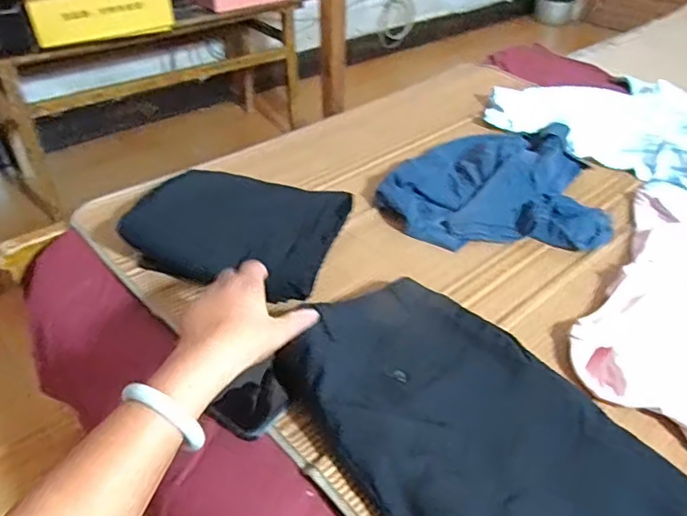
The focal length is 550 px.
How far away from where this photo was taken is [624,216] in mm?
876

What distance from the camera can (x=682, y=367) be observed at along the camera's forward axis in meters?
0.615

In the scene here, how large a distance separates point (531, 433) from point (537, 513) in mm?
83

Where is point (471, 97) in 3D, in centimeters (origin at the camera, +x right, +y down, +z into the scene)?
(27.2, -34.2, 117.1)

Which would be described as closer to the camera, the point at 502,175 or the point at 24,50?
the point at 502,175

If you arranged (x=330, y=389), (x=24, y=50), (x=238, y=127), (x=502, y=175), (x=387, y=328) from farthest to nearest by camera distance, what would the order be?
(x=238, y=127) → (x=24, y=50) → (x=502, y=175) → (x=387, y=328) → (x=330, y=389)

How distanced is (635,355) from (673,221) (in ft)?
1.072

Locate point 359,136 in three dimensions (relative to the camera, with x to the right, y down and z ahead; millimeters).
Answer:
(30, -232, 1051)

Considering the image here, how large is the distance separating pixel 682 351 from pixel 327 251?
455 mm

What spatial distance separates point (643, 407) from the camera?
1.886 ft

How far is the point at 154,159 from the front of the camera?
2.039 meters

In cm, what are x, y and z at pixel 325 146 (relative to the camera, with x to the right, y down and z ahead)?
(-3.3, -20.7, 102.1)

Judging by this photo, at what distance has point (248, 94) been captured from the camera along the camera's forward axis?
206.0cm

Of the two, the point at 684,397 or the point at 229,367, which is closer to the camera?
the point at 229,367

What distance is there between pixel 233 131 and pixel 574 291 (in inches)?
65.56

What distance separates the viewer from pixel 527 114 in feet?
3.514

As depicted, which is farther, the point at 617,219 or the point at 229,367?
the point at 617,219

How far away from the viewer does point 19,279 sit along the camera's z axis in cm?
80.0

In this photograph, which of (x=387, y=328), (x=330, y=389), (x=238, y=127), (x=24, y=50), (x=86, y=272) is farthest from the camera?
(x=238, y=127)

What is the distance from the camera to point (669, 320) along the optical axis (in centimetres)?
67.7

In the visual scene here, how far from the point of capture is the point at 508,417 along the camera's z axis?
1.839 ft

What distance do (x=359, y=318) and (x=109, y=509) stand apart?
0.328m

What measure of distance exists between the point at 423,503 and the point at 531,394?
183mm
